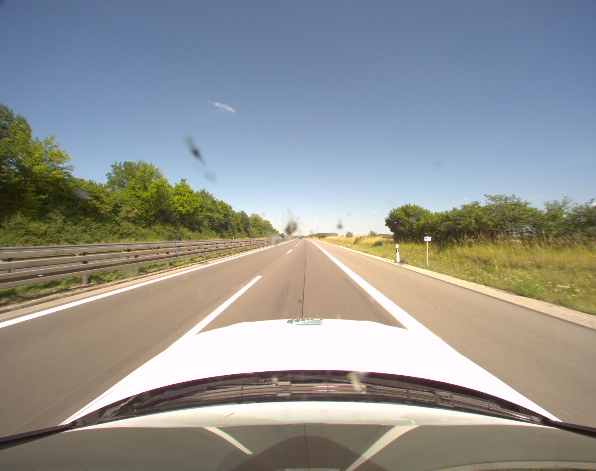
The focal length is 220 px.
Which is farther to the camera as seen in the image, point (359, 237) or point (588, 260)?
point (359, 237)

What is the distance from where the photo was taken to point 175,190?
157 ft

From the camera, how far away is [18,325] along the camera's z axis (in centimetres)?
399

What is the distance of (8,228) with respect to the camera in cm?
1867

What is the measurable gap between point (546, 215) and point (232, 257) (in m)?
17.9

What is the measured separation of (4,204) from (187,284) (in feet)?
88.7

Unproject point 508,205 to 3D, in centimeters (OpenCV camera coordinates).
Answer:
(1070, -145, 1155)

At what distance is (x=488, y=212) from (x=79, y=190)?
3892cm

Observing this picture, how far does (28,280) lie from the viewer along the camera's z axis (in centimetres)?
517

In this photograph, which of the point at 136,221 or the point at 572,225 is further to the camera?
the point at 136,221

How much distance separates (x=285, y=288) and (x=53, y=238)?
2764 centimetres

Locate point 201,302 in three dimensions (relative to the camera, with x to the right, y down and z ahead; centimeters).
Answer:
(-234, 157, 521)

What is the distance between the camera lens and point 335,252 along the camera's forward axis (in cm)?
2125

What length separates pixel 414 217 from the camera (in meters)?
19.9

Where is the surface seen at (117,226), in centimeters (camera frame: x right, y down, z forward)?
(-2462, -103, 2972)

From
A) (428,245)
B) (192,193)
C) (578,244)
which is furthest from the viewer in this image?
(192,193)

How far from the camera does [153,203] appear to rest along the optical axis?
3830cm

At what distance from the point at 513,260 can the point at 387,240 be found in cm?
1830

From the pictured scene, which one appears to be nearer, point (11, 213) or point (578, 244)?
point (578, 244)

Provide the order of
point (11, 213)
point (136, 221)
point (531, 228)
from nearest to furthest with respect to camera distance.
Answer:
1. point (531, 228)
2. point (11, 213)
3. point (136, 221)

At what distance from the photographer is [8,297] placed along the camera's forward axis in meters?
5.06

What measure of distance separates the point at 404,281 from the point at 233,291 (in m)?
5.35

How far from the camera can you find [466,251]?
11.3 metres
